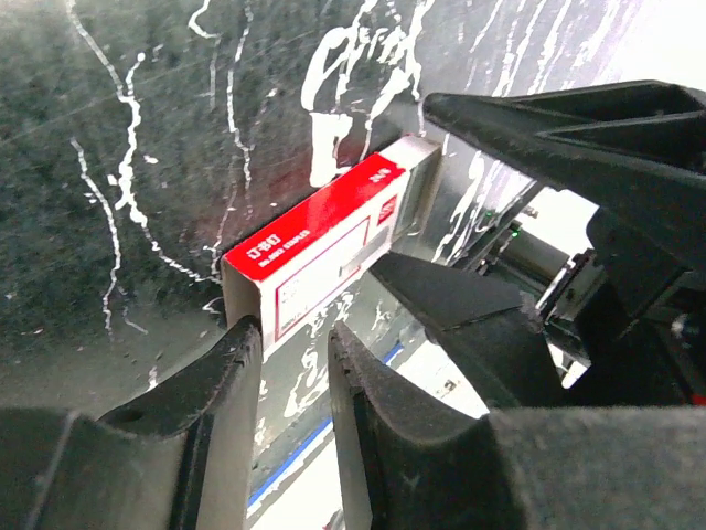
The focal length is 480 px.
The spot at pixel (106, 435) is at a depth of 0.037 m.
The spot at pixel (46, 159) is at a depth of 0.070 m.
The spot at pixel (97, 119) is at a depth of 0.074 m.
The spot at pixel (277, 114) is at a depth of 0.111 m.
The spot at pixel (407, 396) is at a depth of 0.086 m.
